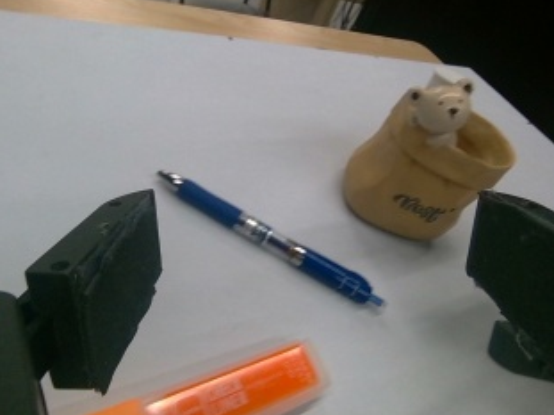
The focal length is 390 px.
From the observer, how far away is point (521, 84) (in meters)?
1.077

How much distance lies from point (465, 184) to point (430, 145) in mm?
35

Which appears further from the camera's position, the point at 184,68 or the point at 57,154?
the point at 184,68

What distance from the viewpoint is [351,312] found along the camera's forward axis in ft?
0.708

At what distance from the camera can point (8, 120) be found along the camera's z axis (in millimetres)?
218

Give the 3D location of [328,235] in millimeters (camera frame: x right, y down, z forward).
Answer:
(33, 18, 249)

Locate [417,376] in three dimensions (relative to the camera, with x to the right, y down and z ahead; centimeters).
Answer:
(7.4, 8.9, 20.4)

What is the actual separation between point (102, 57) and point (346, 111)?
0.212m

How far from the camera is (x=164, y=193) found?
0.736ft

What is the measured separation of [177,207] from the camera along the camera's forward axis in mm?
221

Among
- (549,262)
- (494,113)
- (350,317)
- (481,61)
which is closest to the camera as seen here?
(549,262)

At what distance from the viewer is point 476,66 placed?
117.4 centimetres

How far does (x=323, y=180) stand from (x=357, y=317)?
10.6 centimetres

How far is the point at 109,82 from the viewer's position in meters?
0.270

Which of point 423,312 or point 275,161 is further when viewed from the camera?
point 275,161

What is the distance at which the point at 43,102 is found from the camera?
0.237 metres

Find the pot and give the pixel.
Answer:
[421, 182]

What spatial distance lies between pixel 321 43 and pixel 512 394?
1.411 ft
